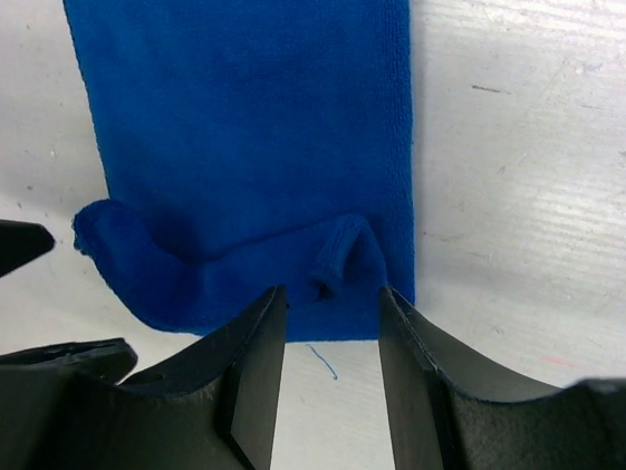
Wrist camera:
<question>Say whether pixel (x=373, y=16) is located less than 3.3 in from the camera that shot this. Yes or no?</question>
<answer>No</answer>
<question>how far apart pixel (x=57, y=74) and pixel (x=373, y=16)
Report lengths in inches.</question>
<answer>5.9</answer>
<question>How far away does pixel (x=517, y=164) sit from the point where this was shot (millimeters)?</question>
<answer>157</answer>
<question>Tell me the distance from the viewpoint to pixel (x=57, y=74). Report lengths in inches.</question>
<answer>8.2</answer>
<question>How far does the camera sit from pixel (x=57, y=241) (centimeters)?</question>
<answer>24.8</answer>
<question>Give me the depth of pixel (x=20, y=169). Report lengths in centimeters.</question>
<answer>23.6</answer>
